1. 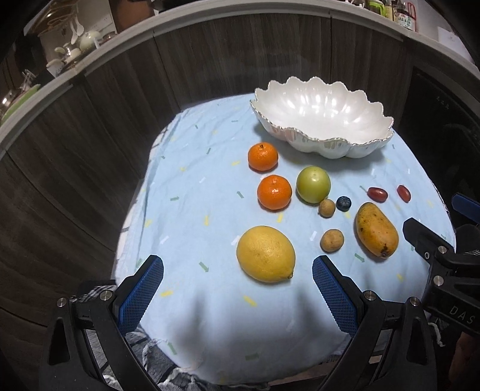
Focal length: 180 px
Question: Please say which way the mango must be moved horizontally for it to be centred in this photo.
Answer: left

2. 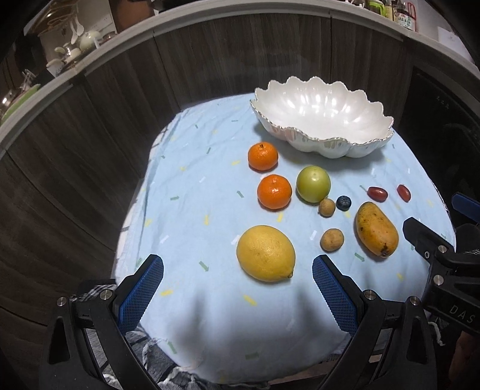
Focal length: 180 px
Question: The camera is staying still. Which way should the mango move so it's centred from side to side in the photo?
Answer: left

